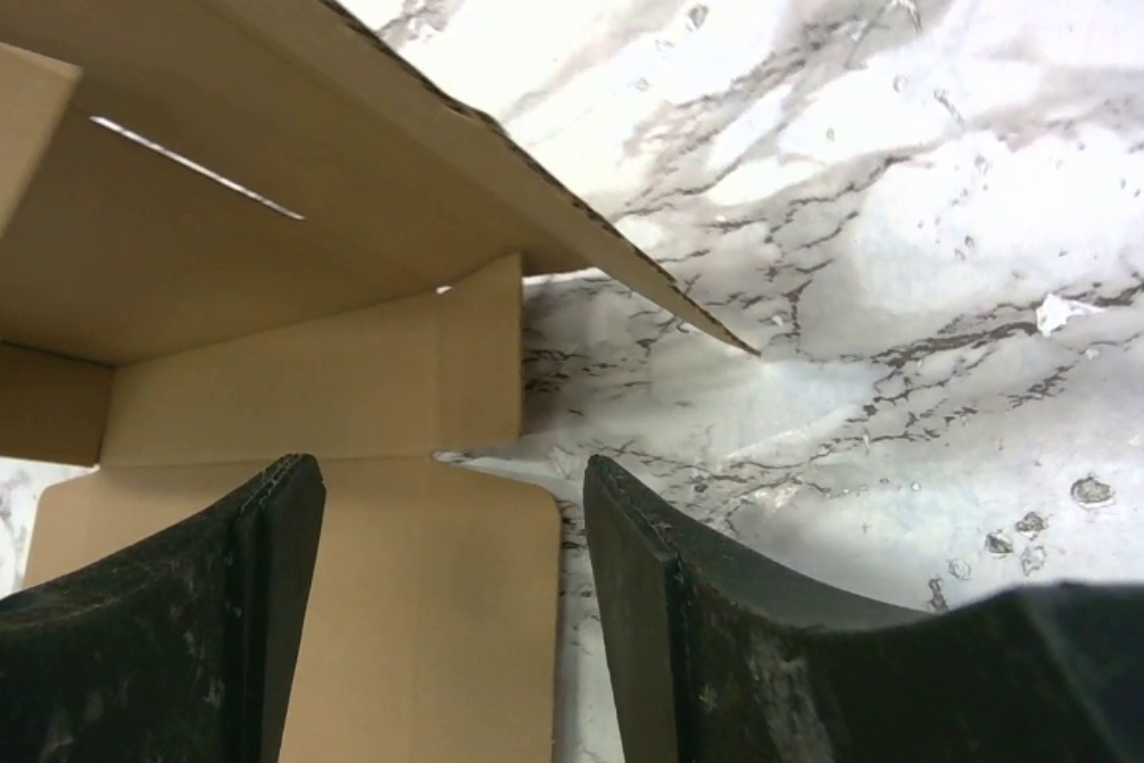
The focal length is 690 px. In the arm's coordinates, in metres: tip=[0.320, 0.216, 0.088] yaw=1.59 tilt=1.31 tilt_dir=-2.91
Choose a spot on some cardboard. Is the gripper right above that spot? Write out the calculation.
Cardboard: at (89, 298)
Spot straight below the gripper: (600, 514)
Gap right in the picture ≈ -0.173 m
Gap up in the picture ≈ 0.093 m
Picture right, in the arm's axes = (cos(yaw), sin(yaw)) = (cos(1.59), sin(1.59)) = (-0.019, 1.000)
Picture up, in the arm's axes = (-sin(yaw), cos(yaw)) = (-1.000, -0.019)
Move = gap right * picture right + gap up * picture up = -0.173 * (-0.019, 1.000) + 0.093 * (-1.000, -0.019) = (-0.090, -0.175) m
Goal = tip + move = (0.320, 0.216) + (-0.090, -0.175) = (0.230, 0.041) m
Length of the move = sqrt((-0.090)^2 + (-0.175)^2) = 0.197 m
Lined up (within 0.02 m)? 0.197 >= 0.02, so no
